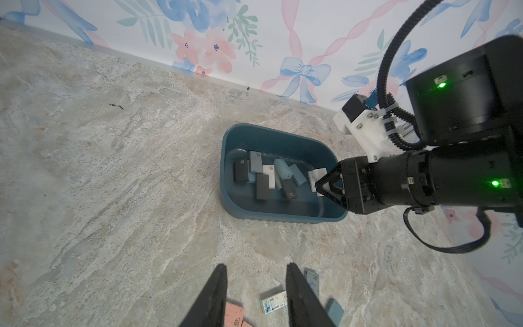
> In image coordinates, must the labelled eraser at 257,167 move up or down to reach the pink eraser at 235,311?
down
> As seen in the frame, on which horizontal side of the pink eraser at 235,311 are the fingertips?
right
